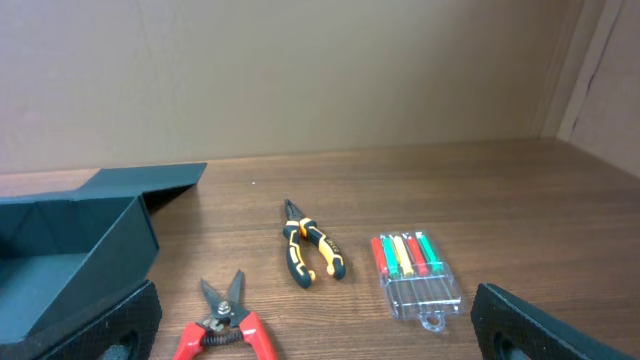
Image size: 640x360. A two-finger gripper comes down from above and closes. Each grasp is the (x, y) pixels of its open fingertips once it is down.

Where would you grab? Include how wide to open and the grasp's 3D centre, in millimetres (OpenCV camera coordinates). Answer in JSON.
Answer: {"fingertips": [[277, 243], [325, 230]], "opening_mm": 63, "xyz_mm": [-19, 72, 404]}

